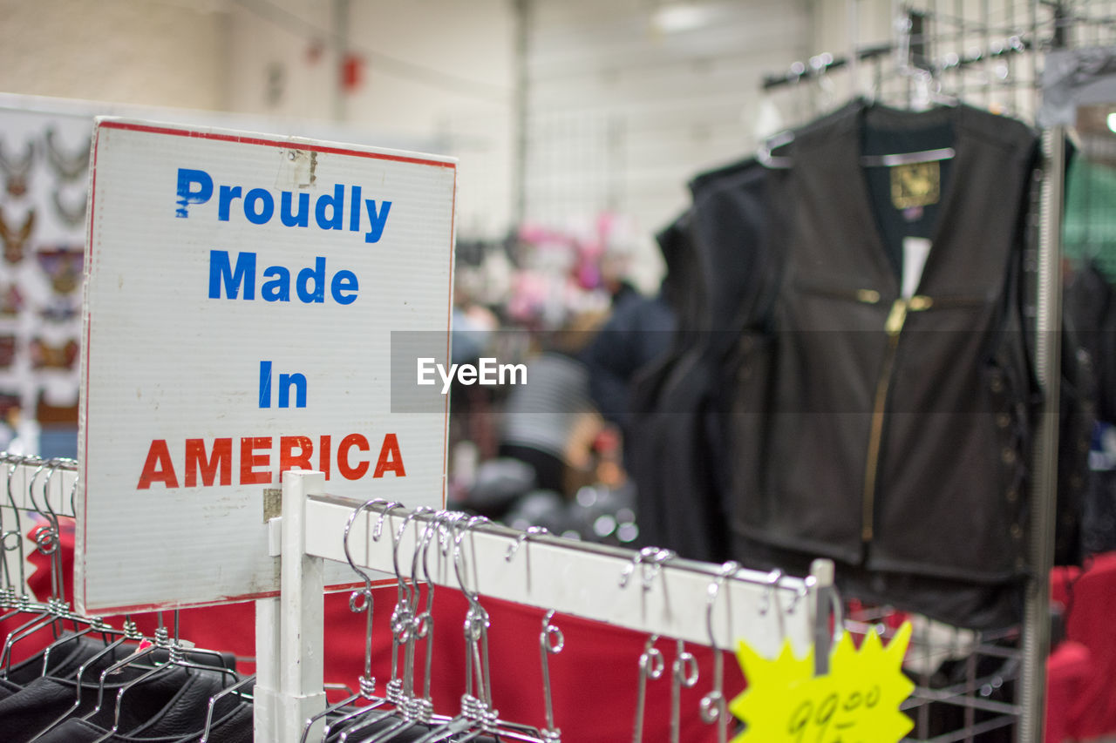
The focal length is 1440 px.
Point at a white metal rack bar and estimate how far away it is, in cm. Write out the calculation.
Position in the image: (514, 583)
Edge pixels: (265, 600), (827, 591)
Size in the image = sqrt((827 - 265)^2 + (600 - 591)^2) = 562 px
Real size: about 45.4 cm
Distance from the camera = focal length * real size / size in the image = 1440 * 45.4 / 562 = 116.3 cm
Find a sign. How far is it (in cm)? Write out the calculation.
Position in the image: (246, 349)
Edge pixels: (148, 607), (323, 145)
Size in the image = sqrt((323 - 148)^2 + (607 - 145)^2) = 494 px
Real size: about 44.3 cm
Distance from the camera = focal length * real size / size in the image = 1440 * 44.3 / 494 = 129.1 cm
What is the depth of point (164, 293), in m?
1.256
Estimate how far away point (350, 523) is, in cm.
126.5
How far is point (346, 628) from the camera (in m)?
1.771
